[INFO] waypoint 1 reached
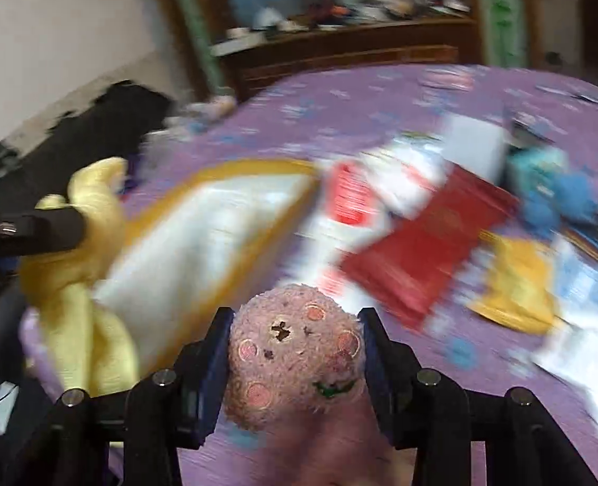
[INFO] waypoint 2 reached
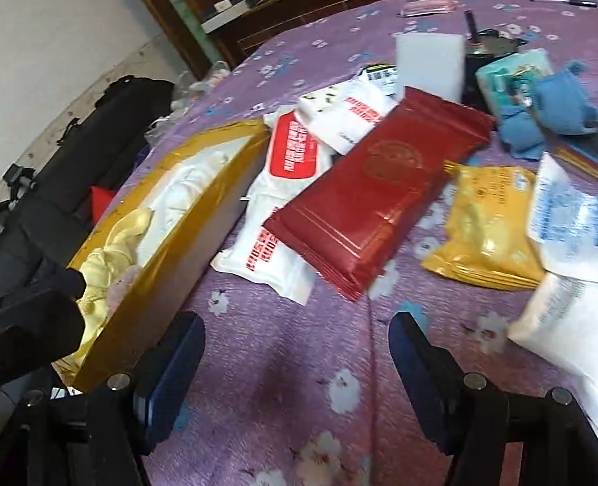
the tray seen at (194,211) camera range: 9.1 inches
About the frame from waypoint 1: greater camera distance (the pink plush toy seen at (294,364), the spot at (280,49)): The spot at (280,49)
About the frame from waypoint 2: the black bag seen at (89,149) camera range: 43.3 inches
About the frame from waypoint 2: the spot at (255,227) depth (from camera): 8.7 inches
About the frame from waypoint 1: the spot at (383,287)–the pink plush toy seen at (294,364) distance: 4.7 inches
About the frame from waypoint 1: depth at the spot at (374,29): 40.5 inches
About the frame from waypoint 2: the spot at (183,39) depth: 55.2 inches
